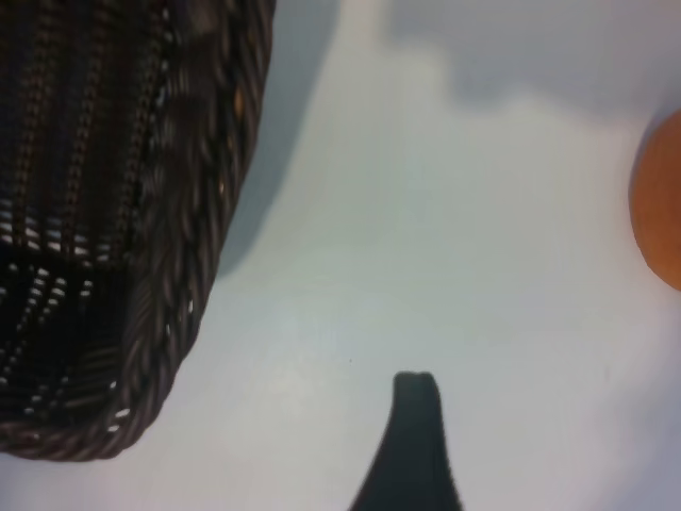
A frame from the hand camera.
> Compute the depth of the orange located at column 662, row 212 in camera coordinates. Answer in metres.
0.209
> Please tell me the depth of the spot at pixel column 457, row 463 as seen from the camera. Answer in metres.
0.231
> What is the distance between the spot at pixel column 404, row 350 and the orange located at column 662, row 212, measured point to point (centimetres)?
11.3
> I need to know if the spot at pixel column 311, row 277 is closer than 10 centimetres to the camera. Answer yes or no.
no
